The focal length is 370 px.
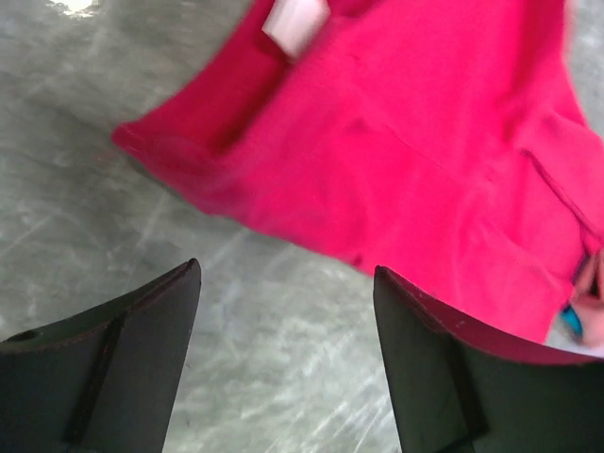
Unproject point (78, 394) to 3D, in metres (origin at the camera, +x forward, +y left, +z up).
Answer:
(0.070, 0.043, -0.032)

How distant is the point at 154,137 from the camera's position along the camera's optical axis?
13.5 cm

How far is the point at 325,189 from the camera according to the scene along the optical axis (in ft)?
0.663

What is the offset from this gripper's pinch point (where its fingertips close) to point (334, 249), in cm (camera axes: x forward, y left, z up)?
(6.9, -2.6, 0.5)

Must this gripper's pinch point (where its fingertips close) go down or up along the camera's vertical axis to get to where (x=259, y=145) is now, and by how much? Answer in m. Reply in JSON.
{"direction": "up", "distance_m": 0.047}

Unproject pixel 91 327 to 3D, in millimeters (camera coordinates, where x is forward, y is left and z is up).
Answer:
(82, 47, -22)

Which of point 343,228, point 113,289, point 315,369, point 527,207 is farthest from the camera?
point 527,207

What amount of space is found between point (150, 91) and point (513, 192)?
0.321 m

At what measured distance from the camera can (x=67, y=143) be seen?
13.6 centimetres

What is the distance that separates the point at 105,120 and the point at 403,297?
12.6cm

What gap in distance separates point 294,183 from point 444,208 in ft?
0.444

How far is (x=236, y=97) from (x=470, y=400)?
140mm

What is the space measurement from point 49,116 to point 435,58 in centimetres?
19.6

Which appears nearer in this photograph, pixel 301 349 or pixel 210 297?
pixel 210 297

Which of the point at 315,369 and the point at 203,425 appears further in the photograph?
the point at 315,369

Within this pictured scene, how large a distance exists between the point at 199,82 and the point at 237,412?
0.204 m

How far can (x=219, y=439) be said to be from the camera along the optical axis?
24.3cm

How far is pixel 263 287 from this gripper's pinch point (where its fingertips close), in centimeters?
7.0

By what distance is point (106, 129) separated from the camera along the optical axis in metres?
0.141

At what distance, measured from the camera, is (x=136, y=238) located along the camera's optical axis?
16.4cm

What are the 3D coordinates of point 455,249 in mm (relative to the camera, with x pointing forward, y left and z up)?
(313, -131, -18)

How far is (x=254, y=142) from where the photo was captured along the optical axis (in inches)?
5.03

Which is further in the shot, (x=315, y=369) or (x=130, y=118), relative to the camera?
(x=315, y=369)

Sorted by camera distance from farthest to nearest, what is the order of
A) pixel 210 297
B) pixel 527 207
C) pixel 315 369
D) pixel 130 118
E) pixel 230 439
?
pixel 527 207
pixel 315 369
pixel 230 439
pixel 210 297
pixel 130 118

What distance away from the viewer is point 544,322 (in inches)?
19.93

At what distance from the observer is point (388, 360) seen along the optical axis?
126mm

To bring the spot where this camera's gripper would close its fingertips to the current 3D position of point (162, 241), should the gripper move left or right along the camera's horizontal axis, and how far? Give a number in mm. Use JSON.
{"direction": "left", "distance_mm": 58}
